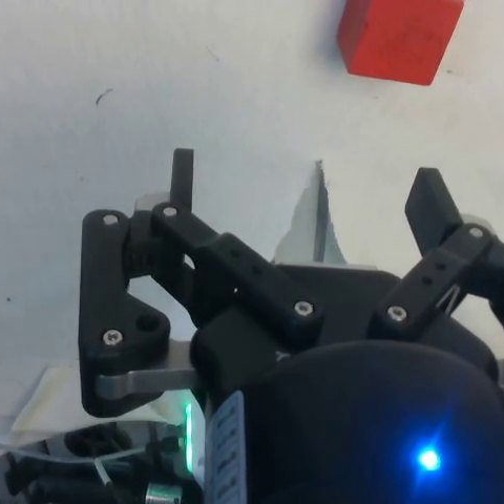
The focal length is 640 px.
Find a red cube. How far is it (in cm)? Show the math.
Pixel: (402, 34)
Edge pixels: (337, 43), (448, 43)
Size in pixels = 448 − 337 = 111 px
Real size ≈ 6.5 cm
Depth = focal length × real size / size in pixels = 640 × 6.5 / 111 = 37.5 cm
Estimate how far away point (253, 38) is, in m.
0.397
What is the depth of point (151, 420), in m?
0.656
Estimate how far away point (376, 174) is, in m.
0.464
